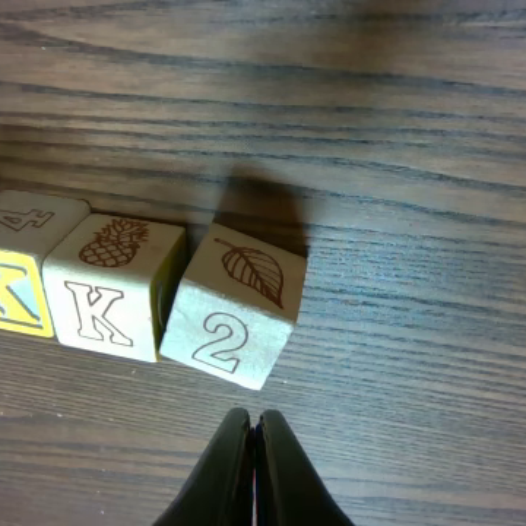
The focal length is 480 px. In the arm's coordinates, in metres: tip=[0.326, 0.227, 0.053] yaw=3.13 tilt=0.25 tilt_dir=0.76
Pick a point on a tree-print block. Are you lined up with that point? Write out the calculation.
Tree-print block: pixel (237, 300)
Spot straight below the gripper: (272, 336)
Gap right in the picture ≈ -0.009 m
Gap up in the picture ≈ 0.010 m
Picture right, in the arm's axes = (cos(yaw), sin(yaw)) = (cos(3.13), sin(3.13)) = (-1.000, 0.012)
Picture up, in the arm's axes = (-sin(yaw), cos(yaw)) = (-0.012, -1.000)
Move = gap right × picture right + gap up × picture up = -0.009 × (-1.000, 0.012) + 0.010 × (-0.012, -1.000) = (0.009, -0.010) m
Goal = tip + move = (0.326, 0.227) + (0.009, -0.010) = (0.335, 0.217) m
Distance to move = √(0.009² + (-0.010)²) = 0.013 m
Lined up (within 0.02 m)? 0.013 < 0.02, so yes
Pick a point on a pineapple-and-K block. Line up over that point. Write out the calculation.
Pineapple-and-K block: pixel (114, 265)
Spot straight below the gripper: (272, 336)
Gap right in the picture ≈ -0.042 m
Gap up in the picture ≈ 0.013 m
Picture right, in the arm's axes = (cos(yaw), sin(yaw)) = (cos(3.13), sin(3.13)) = (-1.000, 0.012)
Picture up, in the arm's axes = (-sin(yaw), cos(yaw)) = (-0.012, -1.000)
Move = gap right × picture right + gap up × picture up = -0.042 × (-1.000, 0.012) + 0.013 × (-0.012, -1.000) = (0.042, -0.014) m
Goal = tip + move = (0.326, 0.227) + (0.042, -0.014) = (0.368, 0.213) m
Distance to move = √(0.042² + (-0.014)²) = 0.044 m
Lined up before the move (within 0.02 m)? 0.044 ≥ 0.02, so no
